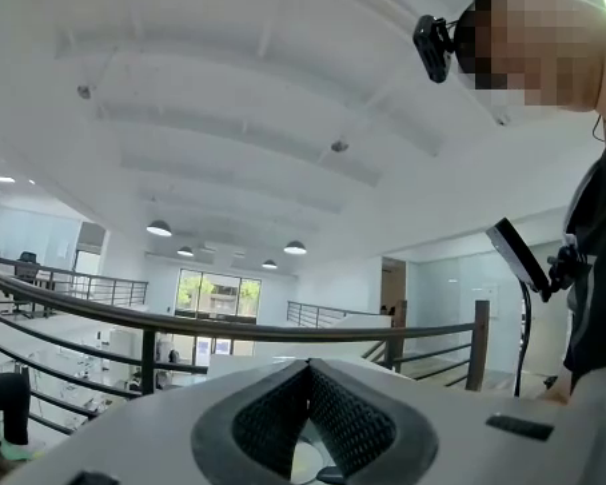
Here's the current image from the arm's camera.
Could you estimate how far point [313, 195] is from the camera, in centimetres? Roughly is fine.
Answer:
Roughly 502 centimetres
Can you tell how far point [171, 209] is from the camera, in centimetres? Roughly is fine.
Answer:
Roughly 533 centimetres
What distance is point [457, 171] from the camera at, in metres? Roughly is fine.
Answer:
Roughly 2.55 metres
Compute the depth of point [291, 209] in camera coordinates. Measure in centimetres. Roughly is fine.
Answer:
Roughly 546 centimetres
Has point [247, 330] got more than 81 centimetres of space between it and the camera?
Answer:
Yep
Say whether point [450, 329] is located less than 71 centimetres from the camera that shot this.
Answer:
Nope
